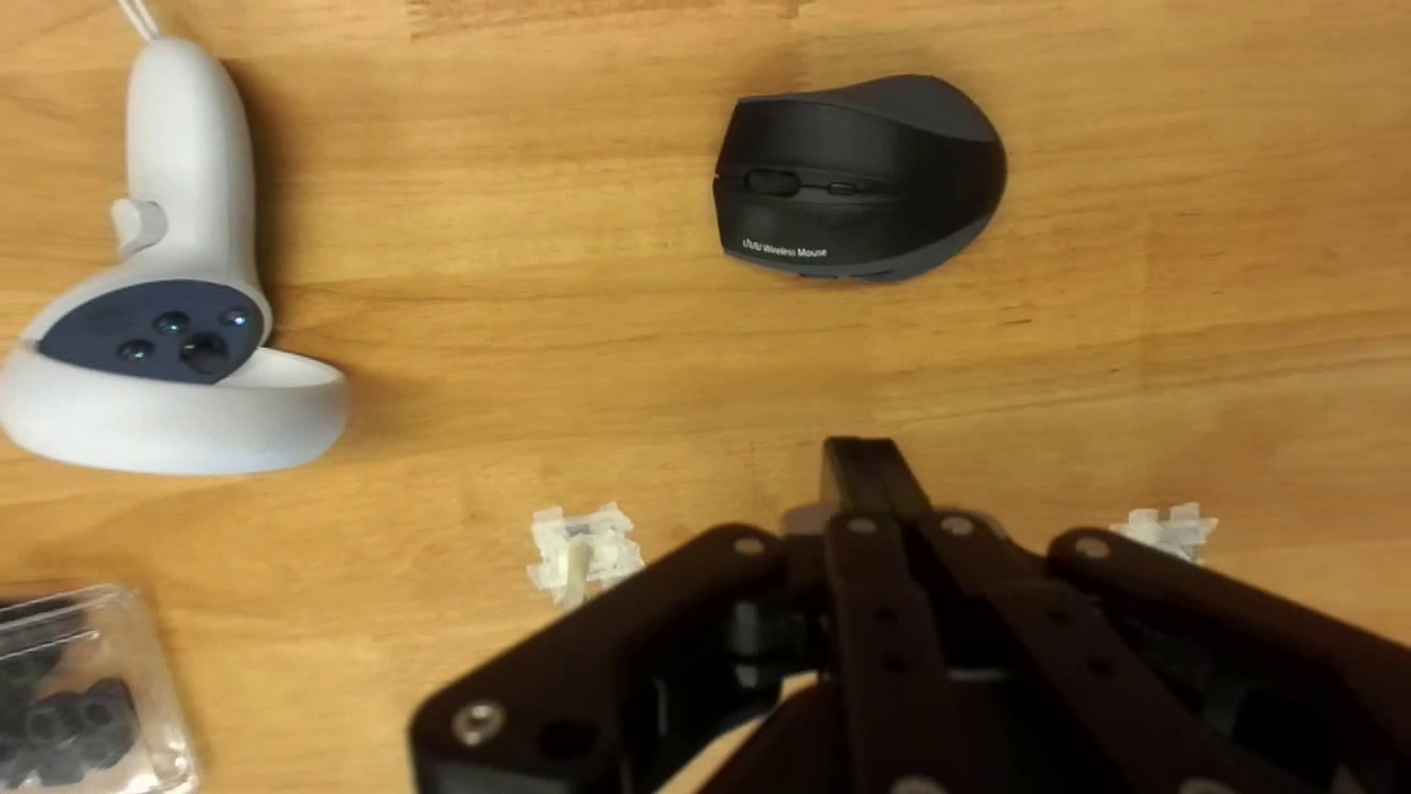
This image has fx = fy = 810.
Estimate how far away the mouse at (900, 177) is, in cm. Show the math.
True span ≈ 10.0 cm
Endpoints: (716, 205), (1005, 162)
Span in pixels = √((1005 − 716)² + (205 − 162)²) = 292 px
Depth = focal length × true span ÷ span in pixels = 810 × 10.0 ÷ 292 = 27.7 cm
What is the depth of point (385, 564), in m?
0.343
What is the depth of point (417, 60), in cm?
27.6
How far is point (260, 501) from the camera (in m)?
0.330
